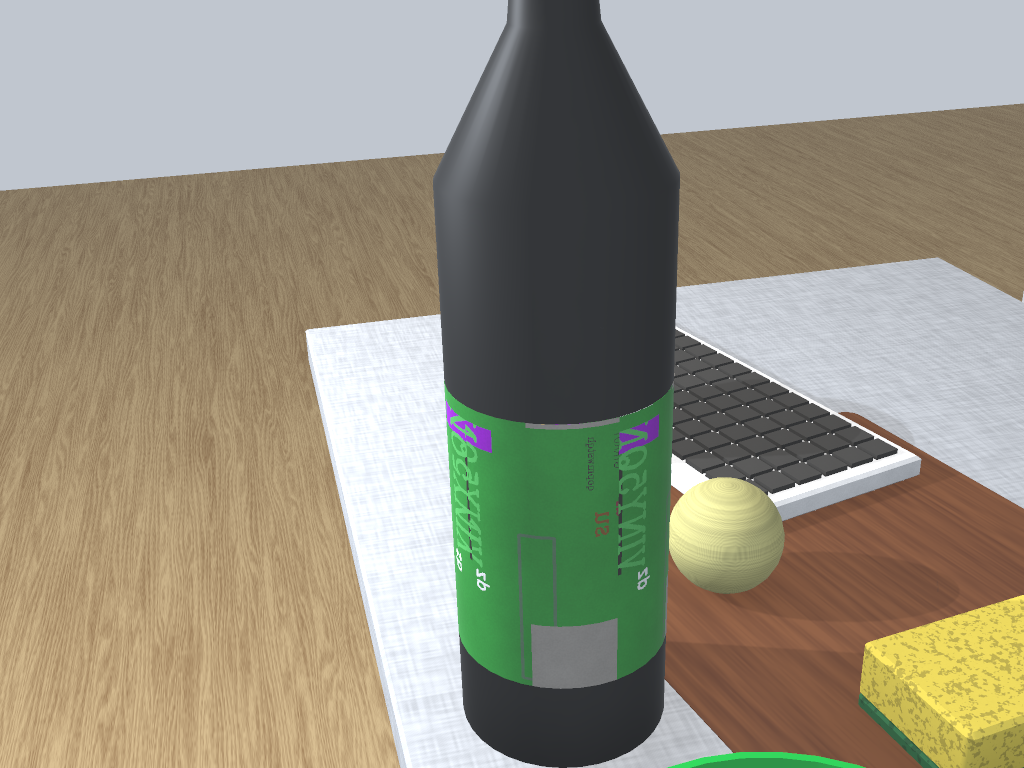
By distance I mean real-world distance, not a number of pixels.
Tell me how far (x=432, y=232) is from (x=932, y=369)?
3.175 meters

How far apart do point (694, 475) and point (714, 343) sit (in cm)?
23.3

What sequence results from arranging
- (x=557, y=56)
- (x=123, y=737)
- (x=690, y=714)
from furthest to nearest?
1. (x=123, y=737)
2. (x=690, y=714)
3. (x=557, y=56)

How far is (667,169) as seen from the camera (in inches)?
15.69

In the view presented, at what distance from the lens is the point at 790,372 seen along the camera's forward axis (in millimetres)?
821

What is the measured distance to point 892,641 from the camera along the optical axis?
48.7 centimetres

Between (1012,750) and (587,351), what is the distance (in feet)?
0.753

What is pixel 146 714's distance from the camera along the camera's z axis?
1.728 metres

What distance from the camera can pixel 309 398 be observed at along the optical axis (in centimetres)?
272.7

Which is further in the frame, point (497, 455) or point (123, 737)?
point (123, 737)

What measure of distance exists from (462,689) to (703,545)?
0.133 m

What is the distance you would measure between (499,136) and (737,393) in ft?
1.330

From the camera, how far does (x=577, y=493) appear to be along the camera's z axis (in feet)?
1.378

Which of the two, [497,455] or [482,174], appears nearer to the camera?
[482,174]

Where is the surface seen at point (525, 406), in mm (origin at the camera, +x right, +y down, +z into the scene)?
(5, 8, 408)

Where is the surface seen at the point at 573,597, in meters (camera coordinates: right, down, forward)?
(0.023, 0.080, 0.439)

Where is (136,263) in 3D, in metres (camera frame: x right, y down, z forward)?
(-1.187, -0.381, 3.693)

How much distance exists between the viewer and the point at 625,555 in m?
0.438

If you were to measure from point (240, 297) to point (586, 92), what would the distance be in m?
3.106

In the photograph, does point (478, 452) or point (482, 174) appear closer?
point (482, 174)

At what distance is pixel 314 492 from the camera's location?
2321 millimetres

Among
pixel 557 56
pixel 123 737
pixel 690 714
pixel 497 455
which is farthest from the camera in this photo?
pixel 123 737

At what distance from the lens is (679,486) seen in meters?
0.668
